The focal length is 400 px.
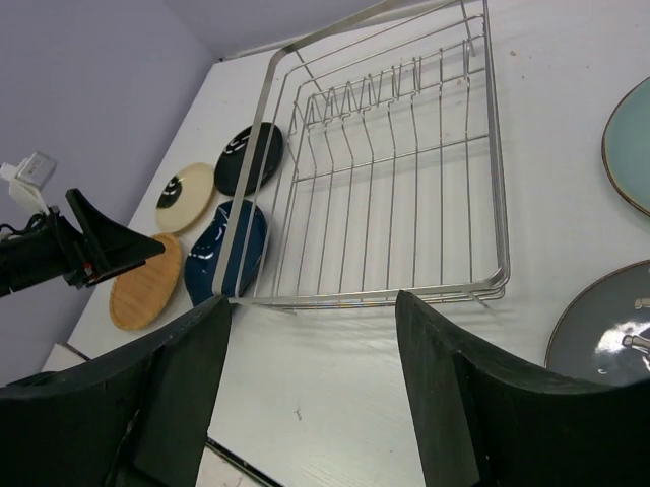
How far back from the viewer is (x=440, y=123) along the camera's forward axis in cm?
51.1

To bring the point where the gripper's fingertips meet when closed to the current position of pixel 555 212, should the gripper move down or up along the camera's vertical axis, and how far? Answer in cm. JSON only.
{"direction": "up", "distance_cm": 5.3}

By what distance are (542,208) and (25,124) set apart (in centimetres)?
82.2

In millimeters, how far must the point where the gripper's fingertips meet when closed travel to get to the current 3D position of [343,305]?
306

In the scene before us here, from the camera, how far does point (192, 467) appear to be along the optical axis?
10.6 centimetres

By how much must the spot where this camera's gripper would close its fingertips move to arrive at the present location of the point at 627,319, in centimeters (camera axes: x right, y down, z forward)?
(24.9, 4.0, 17.3)

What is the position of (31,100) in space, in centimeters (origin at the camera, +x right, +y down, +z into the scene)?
(-52.0, -25.7, 69.9)

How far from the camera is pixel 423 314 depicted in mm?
114

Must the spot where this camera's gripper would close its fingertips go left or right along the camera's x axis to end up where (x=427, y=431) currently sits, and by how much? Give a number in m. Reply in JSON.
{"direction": "right", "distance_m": 0.031}

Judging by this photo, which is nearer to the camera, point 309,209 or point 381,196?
point 381,196

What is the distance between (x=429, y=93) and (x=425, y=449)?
52.3cm

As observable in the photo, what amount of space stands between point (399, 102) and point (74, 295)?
721 millimetres

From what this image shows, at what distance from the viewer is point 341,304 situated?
0.446 meters

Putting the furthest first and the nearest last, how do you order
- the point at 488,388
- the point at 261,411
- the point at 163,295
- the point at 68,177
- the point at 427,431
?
the point at 68,177
the point at 163,295
the point at 261,411
the point at 427,431
the point at 488,388

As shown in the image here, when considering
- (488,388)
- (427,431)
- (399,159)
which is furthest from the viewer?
(399,159)

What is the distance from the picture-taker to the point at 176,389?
9.5 centimetres

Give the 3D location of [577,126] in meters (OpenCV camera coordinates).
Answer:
(0.263, -0.127, 0.417)

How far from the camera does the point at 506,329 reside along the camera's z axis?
0.373 metres

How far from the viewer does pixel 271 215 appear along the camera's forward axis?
0.554m

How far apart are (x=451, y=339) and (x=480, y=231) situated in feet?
1.173

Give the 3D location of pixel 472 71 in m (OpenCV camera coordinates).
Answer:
(0.188, -0.226, 0.514)

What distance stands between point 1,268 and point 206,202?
33.5 centimetres

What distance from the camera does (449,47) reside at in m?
0.558

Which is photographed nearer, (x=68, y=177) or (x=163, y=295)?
(x=163, y=295)

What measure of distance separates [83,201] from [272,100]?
40.5cm

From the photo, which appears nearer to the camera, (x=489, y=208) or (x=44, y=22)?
(x=489, y=208)

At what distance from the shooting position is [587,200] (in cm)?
38.0
